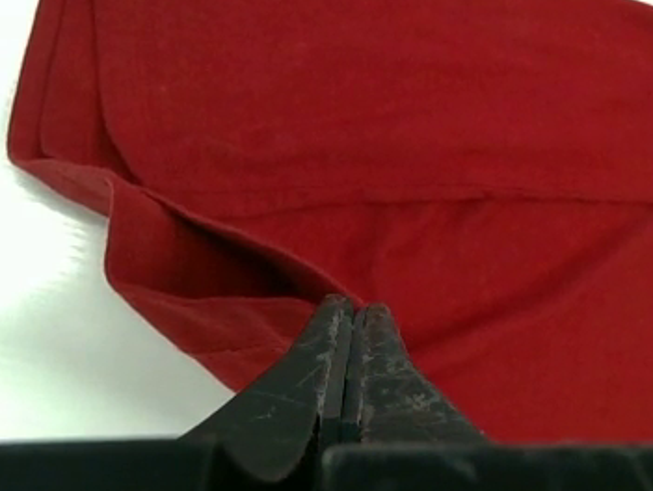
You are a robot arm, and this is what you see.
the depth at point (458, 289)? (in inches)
14.4 in, roughly.
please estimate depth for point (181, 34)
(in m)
Roughly 0.325 m from the viewpoint.
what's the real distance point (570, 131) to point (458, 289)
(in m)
Estimated: 0.111 m.
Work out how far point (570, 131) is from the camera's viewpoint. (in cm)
The camera is 39.1 cm from point (570, 131).
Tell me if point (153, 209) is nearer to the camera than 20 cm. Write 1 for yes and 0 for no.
0
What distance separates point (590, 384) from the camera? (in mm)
About 393 mm from the camera.
